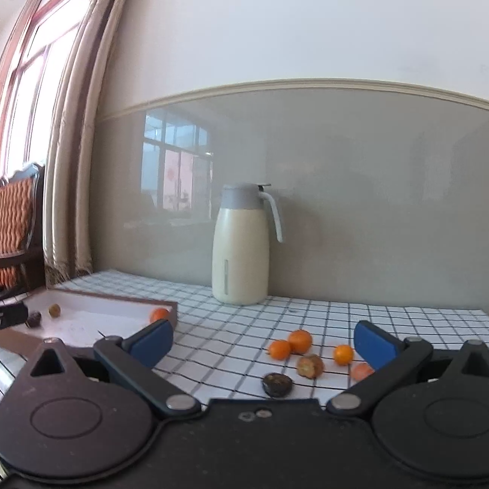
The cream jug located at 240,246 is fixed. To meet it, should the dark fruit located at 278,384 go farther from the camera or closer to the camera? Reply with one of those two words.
Farther
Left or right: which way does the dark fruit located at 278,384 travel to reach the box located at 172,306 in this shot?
Left
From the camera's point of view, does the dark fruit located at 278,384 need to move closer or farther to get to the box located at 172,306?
Farther
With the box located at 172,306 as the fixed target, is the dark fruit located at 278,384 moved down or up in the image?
Up
